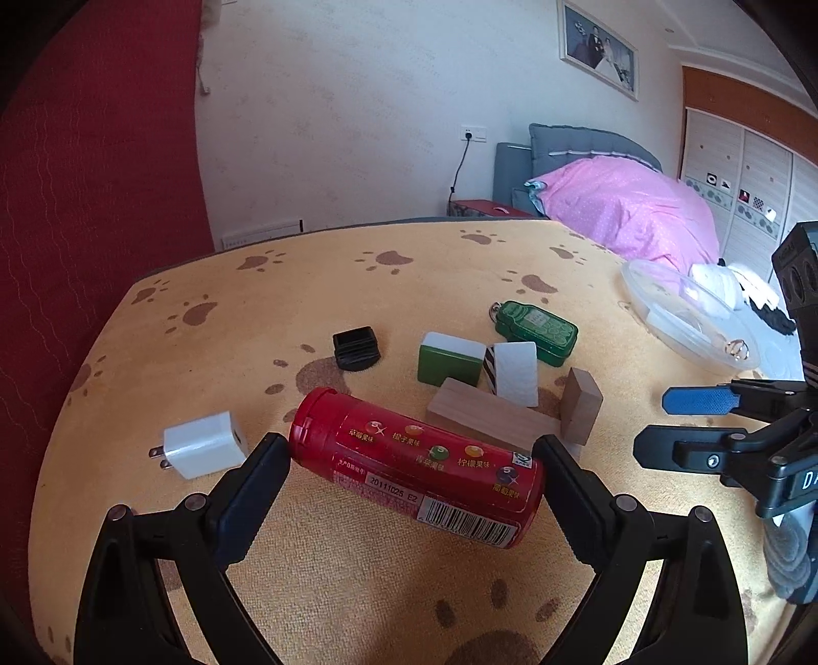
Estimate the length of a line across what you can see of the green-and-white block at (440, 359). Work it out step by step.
Physical size ≈ 3.8 cm
Endpoints: (419, 355), (480, 369)
Size in pixels = √((480 − 419)² + (369 − 355)²) = 63 px
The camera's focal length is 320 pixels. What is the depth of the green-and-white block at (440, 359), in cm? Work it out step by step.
Distance from the camera = focal length × physical size / size in pixels = 320 × 3.8 / 63 = 19.3 cm
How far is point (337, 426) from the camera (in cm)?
10.5
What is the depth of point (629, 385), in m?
0.205
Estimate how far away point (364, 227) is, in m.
0.443
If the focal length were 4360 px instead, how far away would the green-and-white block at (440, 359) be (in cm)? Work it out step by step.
Distance from the camera = focal length × physical size / size in pixels = 4360 × 3.8 / 63 = 263.0 cm
